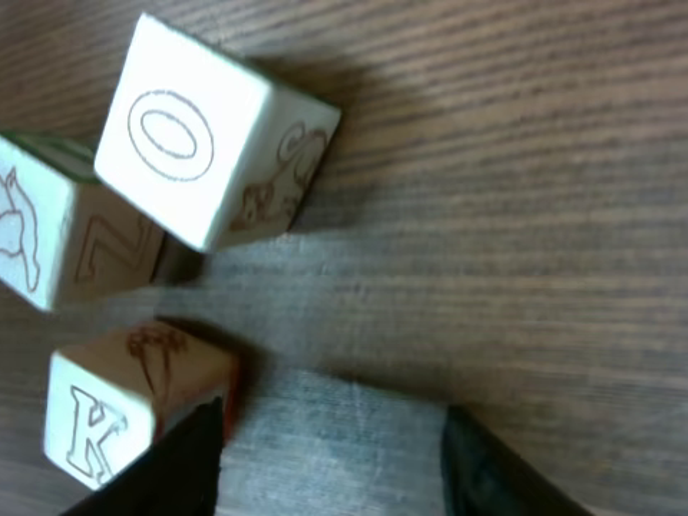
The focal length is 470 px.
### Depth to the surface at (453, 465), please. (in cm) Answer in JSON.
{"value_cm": 8.6}

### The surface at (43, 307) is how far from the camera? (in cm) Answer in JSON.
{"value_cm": 9.7}

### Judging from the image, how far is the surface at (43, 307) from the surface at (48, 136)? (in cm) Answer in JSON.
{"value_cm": 4.2}

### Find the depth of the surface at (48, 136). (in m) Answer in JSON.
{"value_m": 0.109}

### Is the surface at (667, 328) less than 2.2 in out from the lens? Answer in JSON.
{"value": false}

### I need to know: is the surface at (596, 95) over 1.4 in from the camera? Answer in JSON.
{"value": true}

